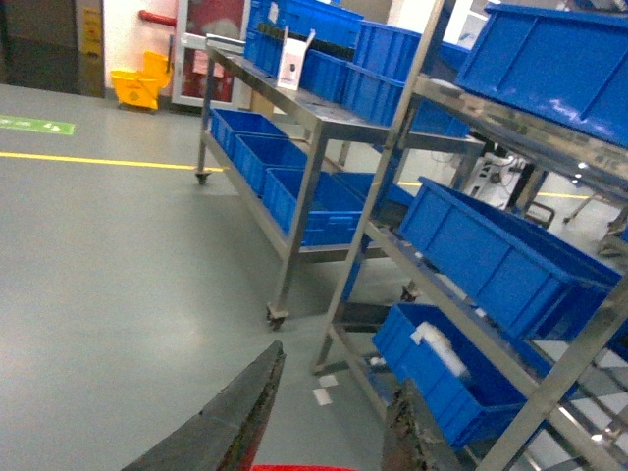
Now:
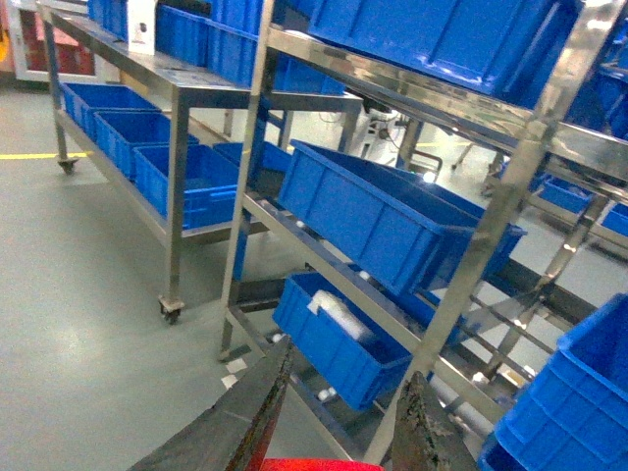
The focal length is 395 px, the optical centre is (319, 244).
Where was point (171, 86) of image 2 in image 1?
[316, 120]
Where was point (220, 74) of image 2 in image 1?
[353, 110]
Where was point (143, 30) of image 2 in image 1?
[292, 70]
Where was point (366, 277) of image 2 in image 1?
[482, 315]
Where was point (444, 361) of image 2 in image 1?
[562, 411]
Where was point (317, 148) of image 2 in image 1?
[444, 187]
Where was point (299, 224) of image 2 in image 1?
[418, 255]
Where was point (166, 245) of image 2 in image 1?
[284, 257]
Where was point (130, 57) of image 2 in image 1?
[280, 91]
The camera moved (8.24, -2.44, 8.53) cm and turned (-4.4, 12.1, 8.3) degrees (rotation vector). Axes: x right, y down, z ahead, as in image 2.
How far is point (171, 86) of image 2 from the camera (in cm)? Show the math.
Same point in image 1: (316, 120)
Lens distortion: small
Corrected for the turn = (316, 120) rotated by (4.4, -12.1, -8.3) degrees = (209, 90)
Disparity in x = 209 - 171 = 38 px
Pixels from centre = 209 - 319 = -110 px
Depth = (focal length · move right - pixels from centre · move ahead) / disparity = (395 · 8.24 - (-110) · 8.53) / 38 = (3254.8 - (-938.3)) / 38 = 4193.1 / 38 = 110.3 cm
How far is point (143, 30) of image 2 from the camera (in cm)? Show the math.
Same point in image 1: (292, 70)
Lens distortion: small
Corrected for the turn = (292, 70) rotated by (4.4, -12.1, -8.3) degrees = (173, 36)
Disparity in x = 173 - 143 = 30 px
Pixels from centre = 173 - 319 = -146 px
Depth = (focal length · move right - pixels from centre · move ahead) / disparity = (395 · 8.24 - (-146) · 8.53) / 30 = (3254.8 - (-1245.38)) / 30 = 4500.18 / 30 = 150.0 cm
